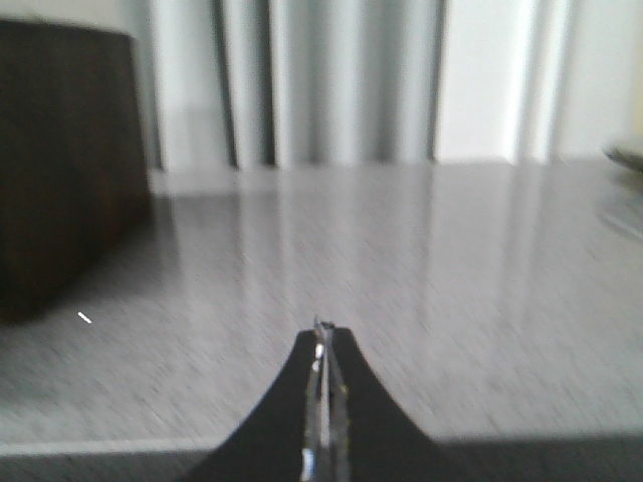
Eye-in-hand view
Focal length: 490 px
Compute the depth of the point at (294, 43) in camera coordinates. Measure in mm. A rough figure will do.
About 766 millimeters
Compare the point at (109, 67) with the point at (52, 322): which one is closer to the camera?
The point at (52, 322)
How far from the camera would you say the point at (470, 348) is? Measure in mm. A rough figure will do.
About 301 millimeters
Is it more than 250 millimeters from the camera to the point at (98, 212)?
Yes
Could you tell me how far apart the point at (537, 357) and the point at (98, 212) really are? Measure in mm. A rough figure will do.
About 374 millimeters
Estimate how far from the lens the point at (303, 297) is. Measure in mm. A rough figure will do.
About 371 millimeters
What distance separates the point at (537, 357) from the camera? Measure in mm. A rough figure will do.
About 291 millimeters
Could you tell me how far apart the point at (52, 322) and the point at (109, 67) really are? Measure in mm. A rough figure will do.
About 250 millimeters
